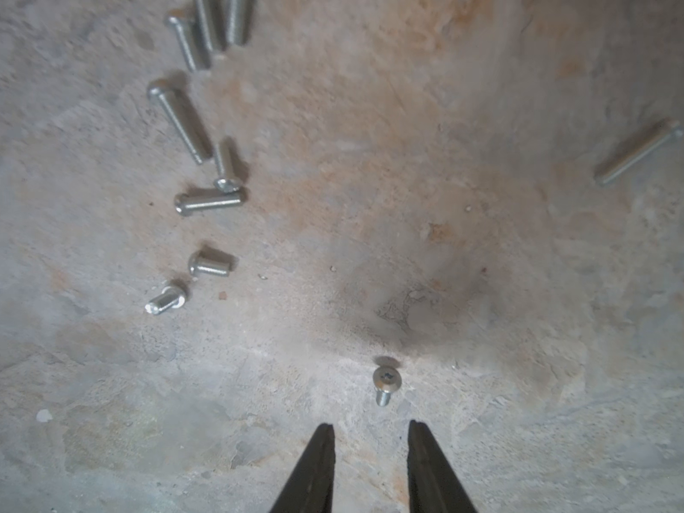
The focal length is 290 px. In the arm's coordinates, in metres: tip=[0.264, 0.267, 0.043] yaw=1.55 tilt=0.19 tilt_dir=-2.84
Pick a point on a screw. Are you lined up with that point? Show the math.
Screw: pixel (384, 376)
Where the gripper would land: (377, 377)
Error right in the picture: about 0.003 m
Error up in the picture: about 0.001 m
Picture right, in the arm's axes = (cos(yaw), sin(yaw)) = (cos(1.55), sin(1.55)) = (0.021, 1.000)
Picture up, in the arm's axes = (-sin(yaw), cos(yaw)) = (-1.000, 0.021)
Move = error right * picture right + error up * picture up = 0.003 * (0.021, 1.000) + 0.001 * (-1.000, 0.021) = (-0.001, 0.003) m
Goal = tip + move = (0.264, 0.267) + (-0.001, 0.003) = (0.263, 0.270) m
Distance to move = sqrt((-0.001)^2 + 0.003^2) = 0.003 m
Lined up (within 0.02 m)? 0.003 < 0.02, so yes
